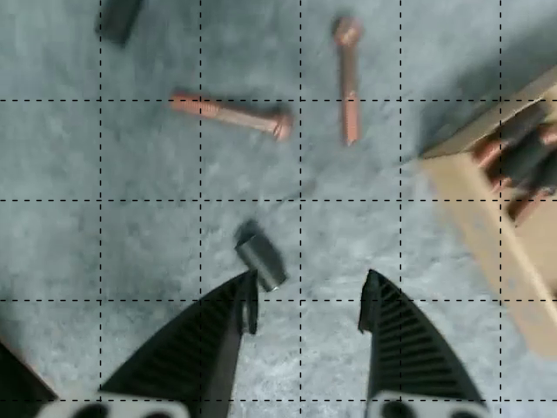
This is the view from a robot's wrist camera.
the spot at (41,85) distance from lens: 9.1 inches
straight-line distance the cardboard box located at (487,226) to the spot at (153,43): 8.7 inches
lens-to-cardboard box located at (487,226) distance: 8.7 inches
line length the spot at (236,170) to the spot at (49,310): 5.5 inches
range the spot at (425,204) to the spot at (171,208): 6.3 inches
